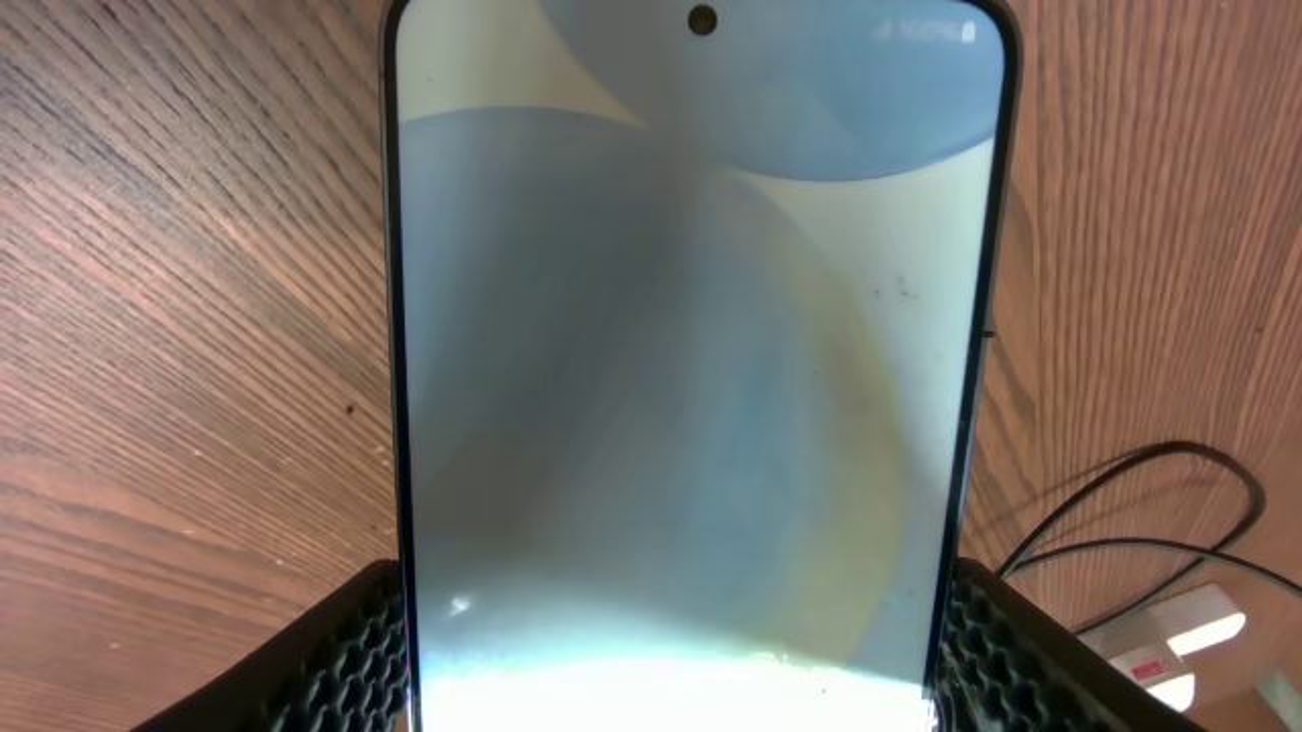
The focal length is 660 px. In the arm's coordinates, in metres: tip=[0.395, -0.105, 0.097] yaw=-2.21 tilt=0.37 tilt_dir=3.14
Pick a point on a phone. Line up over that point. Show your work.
Phone: pixel (694, 179)
Going straight down, the gripper lands at: (646, 601)
Gap right in the picture ≈ 0.010 m
Gap up in the picture ≈ 0.055 m
Picture right, in the arm's axes = (cos(yaw), sin(yaw)) = (cos(-2.21), sin(-2.21)) = (-0.597, -0.803)
Picture up, in the arm's axes = (-sin(yaw), cos(yaw)) = (0.803, -0.597)
Move = gap right × picture right + gap up × picture up = 0.010 × (-0.597, -0.803) + 0.055 × (0.803, -0.597) = (0.038, -0.041) m
Target = tip + move = (0.395, -0.105) + (0.038, -0.041) = (0.433, -0.146) m
Length of the move = √(0.038² + (-0.041)²) = 0.056 m
Lined up before moving (within 0.02 m)? 0.056 ≥ 0.02, so no
